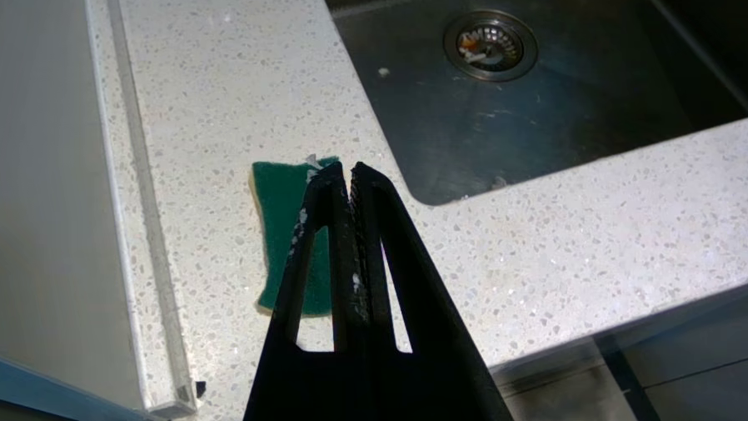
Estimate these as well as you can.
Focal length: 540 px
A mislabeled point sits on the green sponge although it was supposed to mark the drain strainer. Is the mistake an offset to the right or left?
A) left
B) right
A

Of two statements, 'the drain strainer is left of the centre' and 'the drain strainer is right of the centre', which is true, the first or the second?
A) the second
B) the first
A

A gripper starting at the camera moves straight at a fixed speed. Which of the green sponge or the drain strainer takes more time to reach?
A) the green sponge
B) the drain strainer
B

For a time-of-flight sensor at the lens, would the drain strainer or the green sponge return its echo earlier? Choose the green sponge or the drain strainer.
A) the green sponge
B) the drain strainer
A

